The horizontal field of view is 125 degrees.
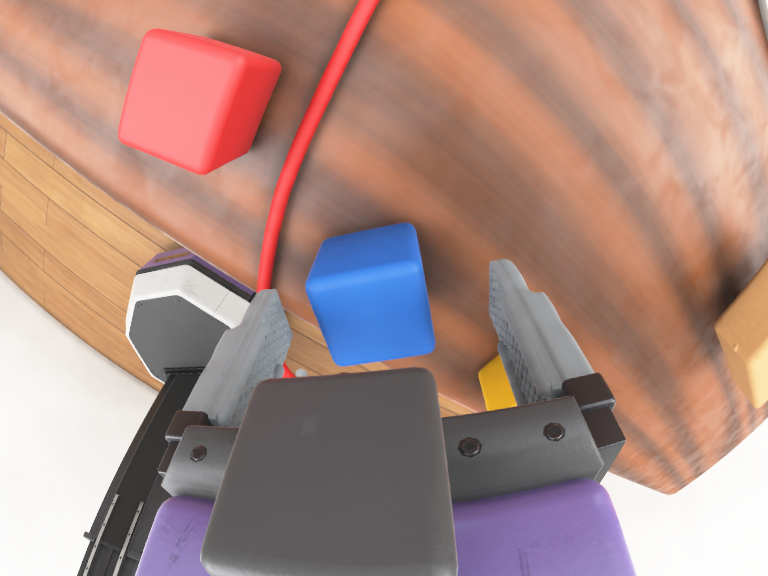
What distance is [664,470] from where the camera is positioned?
0.359m

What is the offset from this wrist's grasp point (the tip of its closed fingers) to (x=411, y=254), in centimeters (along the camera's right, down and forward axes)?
(1.1, -1.9, -1.5)

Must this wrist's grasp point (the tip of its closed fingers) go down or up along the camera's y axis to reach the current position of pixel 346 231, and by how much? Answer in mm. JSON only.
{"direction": "up", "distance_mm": 35}

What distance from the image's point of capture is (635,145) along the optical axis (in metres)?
0.149

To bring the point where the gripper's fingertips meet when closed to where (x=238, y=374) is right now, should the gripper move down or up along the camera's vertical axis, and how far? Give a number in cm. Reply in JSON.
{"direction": "down", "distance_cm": 2.3}

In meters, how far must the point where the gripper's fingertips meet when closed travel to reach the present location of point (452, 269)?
0.053

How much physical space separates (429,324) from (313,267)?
57 millimetres

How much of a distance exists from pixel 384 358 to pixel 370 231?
62 mm

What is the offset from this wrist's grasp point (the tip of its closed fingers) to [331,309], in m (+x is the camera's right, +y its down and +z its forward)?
(-0.022, 0.003, -0.012)

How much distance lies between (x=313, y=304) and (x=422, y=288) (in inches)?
1.81

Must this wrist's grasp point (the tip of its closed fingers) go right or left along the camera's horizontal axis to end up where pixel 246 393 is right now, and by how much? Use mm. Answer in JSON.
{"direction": "left", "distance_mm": 48}

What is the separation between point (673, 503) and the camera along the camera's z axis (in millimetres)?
1021

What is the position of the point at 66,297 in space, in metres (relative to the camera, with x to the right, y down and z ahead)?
(-1.406, 0.042, 1.113)

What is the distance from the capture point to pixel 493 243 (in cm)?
18.4

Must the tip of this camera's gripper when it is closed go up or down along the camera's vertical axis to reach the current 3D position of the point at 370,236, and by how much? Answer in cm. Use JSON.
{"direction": "up", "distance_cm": 3.0}

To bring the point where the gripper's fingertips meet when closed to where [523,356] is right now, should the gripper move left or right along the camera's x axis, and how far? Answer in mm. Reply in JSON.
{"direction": "right", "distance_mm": 42}

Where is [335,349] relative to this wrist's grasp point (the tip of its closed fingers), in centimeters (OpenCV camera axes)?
(-2.2, 2.2, 0.0)

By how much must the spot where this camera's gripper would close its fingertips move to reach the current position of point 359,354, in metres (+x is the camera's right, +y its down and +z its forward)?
(-0.011, 0.025, 0.001)

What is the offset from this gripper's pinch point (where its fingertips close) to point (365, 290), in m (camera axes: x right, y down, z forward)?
(-0.008, -0.005, -0.017)

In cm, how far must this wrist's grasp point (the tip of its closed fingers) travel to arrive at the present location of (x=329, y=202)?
5.8
